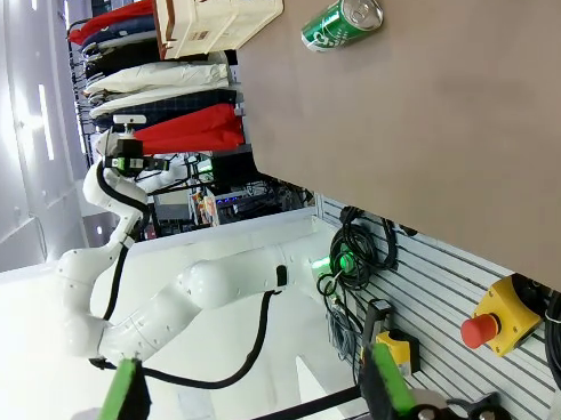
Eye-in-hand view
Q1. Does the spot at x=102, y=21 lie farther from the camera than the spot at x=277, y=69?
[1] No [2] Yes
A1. 2

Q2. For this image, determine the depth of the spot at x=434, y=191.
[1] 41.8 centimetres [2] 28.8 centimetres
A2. 1

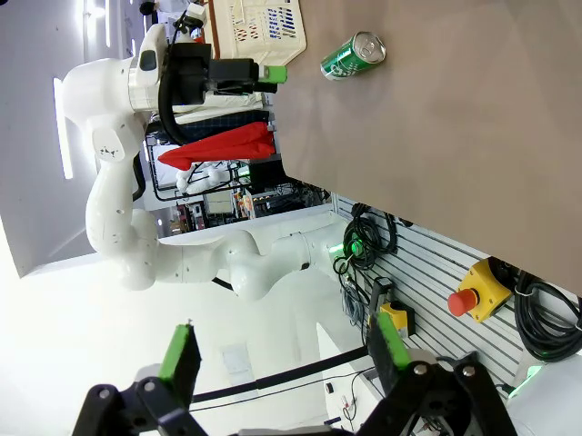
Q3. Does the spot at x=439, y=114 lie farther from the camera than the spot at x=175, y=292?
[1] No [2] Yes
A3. 1

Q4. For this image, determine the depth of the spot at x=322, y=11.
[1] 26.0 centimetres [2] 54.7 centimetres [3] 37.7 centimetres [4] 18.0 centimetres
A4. 2

